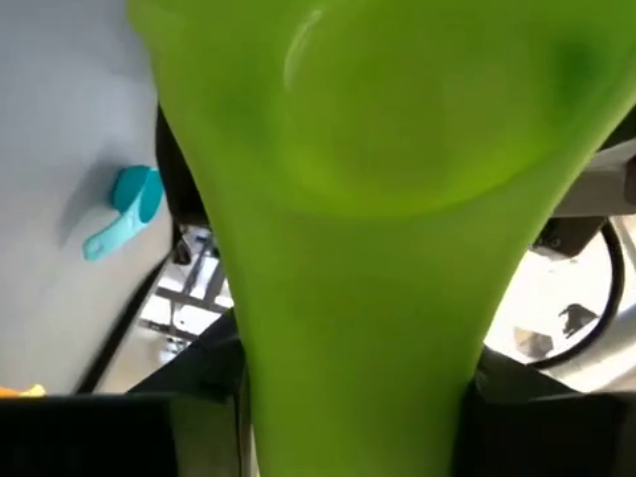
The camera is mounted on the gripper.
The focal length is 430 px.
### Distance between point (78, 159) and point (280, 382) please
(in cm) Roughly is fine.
About 36 cm

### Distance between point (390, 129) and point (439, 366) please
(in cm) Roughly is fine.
About 4 cm

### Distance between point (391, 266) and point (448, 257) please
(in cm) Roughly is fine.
About 1 cm

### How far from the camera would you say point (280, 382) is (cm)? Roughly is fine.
About 7 cm

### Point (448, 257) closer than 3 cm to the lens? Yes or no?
No

